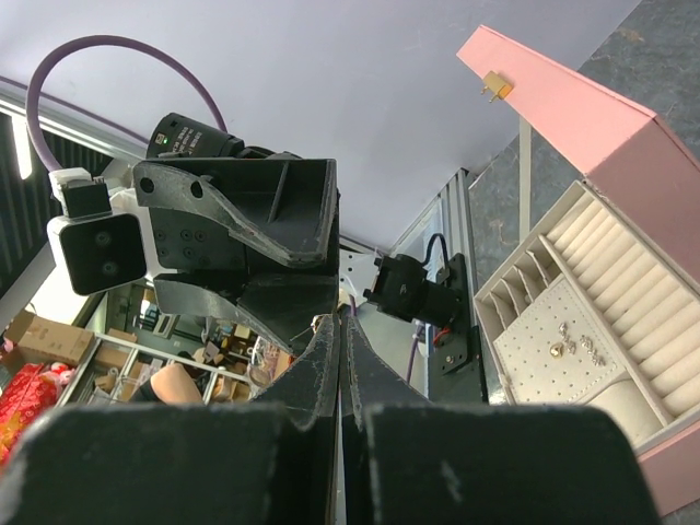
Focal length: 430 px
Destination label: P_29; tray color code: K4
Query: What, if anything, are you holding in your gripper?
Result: Nothing, it's empty
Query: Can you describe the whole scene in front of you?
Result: A pink jewelry box with a cream lining sits on a grey surface at the right, with a few small pieces of jewelry on its padded panel. Black robot equipment with cameras and purple cables is in the middle and on the left, in front of a pale wall. In the background at the lower left there are shelves crowded with cardboard boxes and other items.
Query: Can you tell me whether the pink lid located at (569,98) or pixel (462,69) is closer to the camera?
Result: pink lid located at (569,98)
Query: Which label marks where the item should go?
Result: P_29
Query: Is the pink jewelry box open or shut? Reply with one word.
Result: Open
